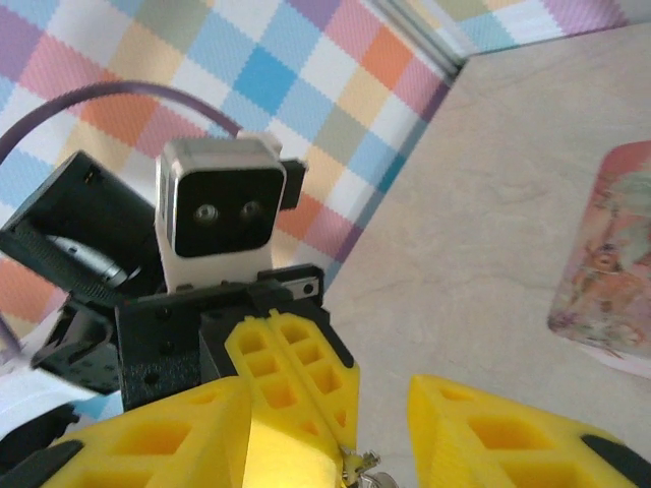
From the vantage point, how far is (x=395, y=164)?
84.3 cm

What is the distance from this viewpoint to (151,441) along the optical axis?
7.3cm

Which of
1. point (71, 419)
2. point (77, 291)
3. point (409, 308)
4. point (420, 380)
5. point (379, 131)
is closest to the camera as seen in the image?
point (420, 380)

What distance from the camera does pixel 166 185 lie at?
0.468 feet

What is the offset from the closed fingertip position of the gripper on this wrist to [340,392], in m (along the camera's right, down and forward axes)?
(0.005, 0.016, 0.046)

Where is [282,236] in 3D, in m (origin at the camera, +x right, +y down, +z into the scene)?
(-0.076, -0.018, 0.798)

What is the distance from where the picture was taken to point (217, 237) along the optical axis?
0.520 ft

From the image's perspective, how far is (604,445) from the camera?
60mm

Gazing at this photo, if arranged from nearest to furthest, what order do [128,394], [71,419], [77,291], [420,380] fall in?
[420,380]
[128,394]
[77,291]
[71,419]

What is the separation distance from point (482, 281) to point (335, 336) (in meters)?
0.394

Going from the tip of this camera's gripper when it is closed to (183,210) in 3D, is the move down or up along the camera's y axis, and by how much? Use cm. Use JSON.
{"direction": "up", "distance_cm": 4.7}

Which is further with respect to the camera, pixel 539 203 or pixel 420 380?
pixel 539 203

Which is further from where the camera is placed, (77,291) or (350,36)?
(350,36)

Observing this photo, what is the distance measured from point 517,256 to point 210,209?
429 millimetres

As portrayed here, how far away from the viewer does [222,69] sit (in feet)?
2.214

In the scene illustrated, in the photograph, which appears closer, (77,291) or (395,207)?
(77,291)

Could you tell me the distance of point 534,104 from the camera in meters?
0.565

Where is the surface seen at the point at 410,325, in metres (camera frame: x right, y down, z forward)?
(0.127, 0.114, 0.567)

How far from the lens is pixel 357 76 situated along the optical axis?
2.504 ft

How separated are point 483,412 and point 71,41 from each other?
737 millimetres

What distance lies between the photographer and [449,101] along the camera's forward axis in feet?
2.447

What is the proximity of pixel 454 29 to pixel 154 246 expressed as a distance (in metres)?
0.718

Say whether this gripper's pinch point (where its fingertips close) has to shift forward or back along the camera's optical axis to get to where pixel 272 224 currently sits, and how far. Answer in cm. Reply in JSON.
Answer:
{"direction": "forward", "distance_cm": 7.6}

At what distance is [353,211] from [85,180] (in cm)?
66.6

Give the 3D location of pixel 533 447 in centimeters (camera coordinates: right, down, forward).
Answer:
(3.5, 3.4, 6.6)

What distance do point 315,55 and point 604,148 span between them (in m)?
0.492

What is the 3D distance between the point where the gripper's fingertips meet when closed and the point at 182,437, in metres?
0.035
